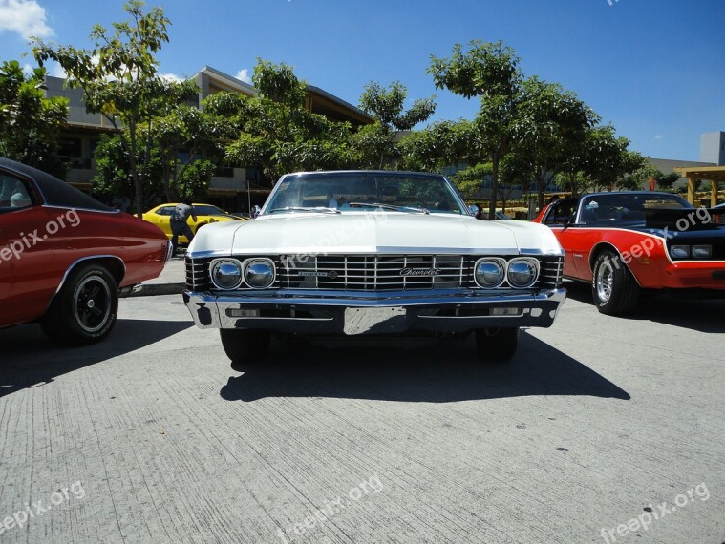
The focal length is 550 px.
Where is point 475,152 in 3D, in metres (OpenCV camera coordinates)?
(3.33, -3.54, 16.42)

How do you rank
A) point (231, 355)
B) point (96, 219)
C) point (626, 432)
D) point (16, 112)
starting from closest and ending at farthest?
point (626, 432) → point (231, 355) → point (96, 219) → point (16, 112)

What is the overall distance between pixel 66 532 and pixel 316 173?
330 cm

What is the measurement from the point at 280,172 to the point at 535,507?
18703 mm

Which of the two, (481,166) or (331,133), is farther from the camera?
(481,166)

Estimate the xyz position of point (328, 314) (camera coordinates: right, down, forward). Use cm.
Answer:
(-20, 24, 316)

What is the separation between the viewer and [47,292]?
418 cm

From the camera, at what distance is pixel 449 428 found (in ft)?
9.19

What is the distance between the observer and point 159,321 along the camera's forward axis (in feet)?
19.5

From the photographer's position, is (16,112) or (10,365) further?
(16,112)

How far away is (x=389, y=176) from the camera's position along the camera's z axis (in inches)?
185

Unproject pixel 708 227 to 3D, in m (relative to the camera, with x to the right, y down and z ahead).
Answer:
(3.70, -0.48, 5.97)

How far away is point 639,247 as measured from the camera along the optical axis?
19.0ft

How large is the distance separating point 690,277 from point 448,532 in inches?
183

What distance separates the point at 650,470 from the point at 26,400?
11.0ft

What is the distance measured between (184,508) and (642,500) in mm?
1729

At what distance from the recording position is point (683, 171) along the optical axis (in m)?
24.7

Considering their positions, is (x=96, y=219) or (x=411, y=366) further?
(x=96, y=219)

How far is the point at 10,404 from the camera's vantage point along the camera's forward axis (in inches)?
126

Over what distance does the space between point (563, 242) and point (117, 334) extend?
565 centimetres

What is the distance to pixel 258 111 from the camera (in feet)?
69.3

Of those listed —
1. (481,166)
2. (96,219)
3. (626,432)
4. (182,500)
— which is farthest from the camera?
(481,166)

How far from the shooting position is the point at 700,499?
2140 millimetres
